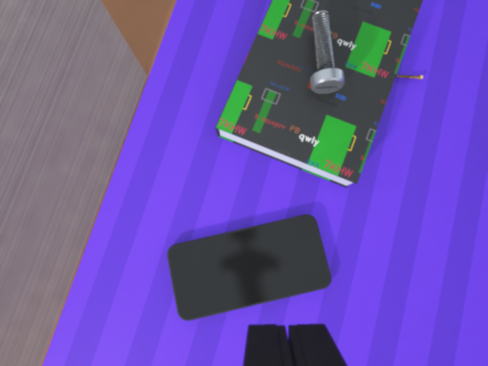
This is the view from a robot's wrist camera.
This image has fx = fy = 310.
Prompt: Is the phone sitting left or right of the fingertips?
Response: left

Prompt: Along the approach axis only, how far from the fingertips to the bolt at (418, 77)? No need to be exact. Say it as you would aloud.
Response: two hundred sixty-one millimetres

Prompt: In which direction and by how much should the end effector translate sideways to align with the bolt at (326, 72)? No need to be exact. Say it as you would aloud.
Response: right: fifty-seven millimetres

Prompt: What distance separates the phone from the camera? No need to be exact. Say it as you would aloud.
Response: two hundred ninety-two millimetres

